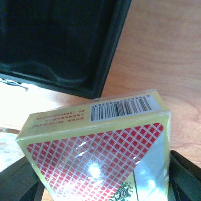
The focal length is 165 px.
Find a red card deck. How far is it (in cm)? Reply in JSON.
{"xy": [98, 146], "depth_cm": 6.8}
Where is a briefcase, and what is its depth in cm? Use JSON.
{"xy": [109, 52], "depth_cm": 8.0}
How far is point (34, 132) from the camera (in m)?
0.07
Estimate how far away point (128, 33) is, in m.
0.10
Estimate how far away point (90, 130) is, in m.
0.07
